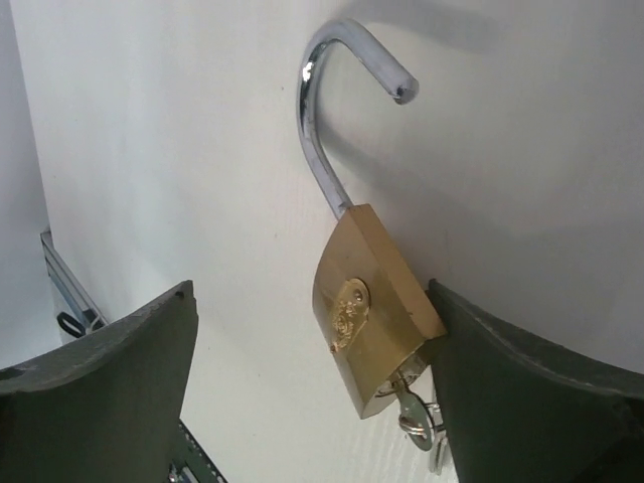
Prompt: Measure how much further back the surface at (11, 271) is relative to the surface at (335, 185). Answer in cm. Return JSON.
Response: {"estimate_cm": 49.5}

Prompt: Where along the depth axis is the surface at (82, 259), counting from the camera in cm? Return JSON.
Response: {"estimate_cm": 51.5}

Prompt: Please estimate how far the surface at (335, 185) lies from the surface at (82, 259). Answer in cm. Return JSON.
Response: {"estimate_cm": 45.9}

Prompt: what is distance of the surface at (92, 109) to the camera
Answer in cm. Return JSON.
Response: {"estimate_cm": 36.4}

